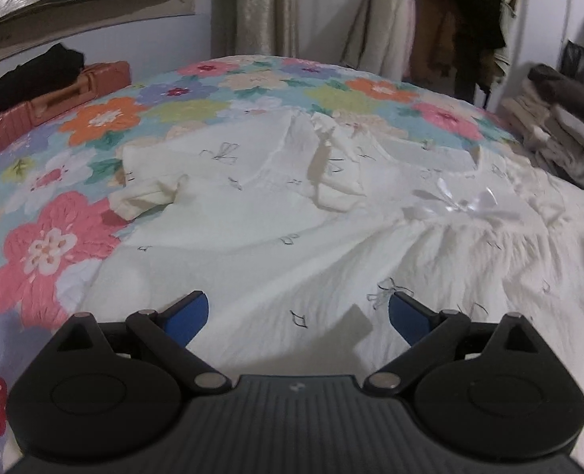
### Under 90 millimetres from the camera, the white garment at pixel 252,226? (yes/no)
No.

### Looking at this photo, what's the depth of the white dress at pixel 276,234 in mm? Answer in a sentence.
The white dress at pixel 276,234 has a depth from the camera of 214 millimetres.

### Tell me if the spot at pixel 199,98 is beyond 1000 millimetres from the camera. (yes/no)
No.

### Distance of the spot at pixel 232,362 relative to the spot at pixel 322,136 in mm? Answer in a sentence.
Measured in 3D, the distance from the spot at pixel 322,136 to the spot at pixel 232,362 is 245 millimetres.

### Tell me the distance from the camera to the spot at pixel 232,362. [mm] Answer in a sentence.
The depth at the spot at pixel 232,362 is 143 millimetres.

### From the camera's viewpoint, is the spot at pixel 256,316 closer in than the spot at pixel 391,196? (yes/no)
Yes.

